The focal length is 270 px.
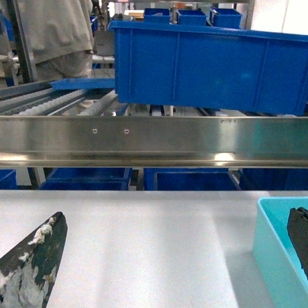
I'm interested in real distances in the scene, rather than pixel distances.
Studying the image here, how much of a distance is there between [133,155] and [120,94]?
0.209 m

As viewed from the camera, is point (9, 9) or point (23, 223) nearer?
point (23, 223)

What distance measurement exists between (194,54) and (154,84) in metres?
0.107

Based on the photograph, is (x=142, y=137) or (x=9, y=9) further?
(x=9, y=9)

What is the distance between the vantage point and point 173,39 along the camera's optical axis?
0.580 meters

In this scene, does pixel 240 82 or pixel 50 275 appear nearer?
pixel 50 275

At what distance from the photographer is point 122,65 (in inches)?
24.13

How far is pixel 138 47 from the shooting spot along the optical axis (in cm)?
59.2

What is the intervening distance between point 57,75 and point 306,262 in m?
1.403

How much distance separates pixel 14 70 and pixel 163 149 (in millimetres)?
876

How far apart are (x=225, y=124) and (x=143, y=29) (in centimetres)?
27.4

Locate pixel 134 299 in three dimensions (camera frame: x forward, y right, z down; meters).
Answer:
(0.366, -0.027, 0.198)

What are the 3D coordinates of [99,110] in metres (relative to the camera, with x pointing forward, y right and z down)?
(0.680, -0.138, -0.108)

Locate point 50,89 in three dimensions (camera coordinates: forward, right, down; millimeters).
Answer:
(1044, -397, -245)

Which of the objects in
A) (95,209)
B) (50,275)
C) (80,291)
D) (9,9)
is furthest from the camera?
(9,9)

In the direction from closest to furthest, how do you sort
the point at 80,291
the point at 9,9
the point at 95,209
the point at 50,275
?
the point at 50,275 → the point at 80,291 → the point at 95,209 → the point at 9,9

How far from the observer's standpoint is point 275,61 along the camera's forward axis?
1.953 feet

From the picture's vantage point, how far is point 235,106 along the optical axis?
63.7 centimetres

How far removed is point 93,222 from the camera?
0.504 m

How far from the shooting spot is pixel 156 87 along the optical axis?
0.625m

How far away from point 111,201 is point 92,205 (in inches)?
1.56

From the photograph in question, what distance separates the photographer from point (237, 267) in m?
0.412

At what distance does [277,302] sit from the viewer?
349mm
